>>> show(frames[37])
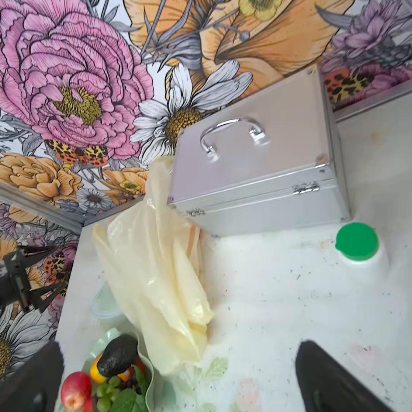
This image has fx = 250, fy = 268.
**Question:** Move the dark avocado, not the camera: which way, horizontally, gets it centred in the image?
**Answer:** right

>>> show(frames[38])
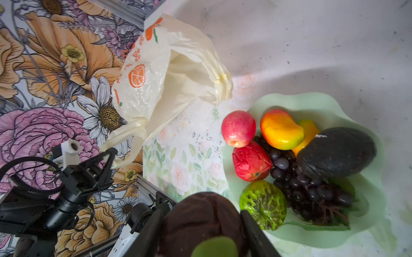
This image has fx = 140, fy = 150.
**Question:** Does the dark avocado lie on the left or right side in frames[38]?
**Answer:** right

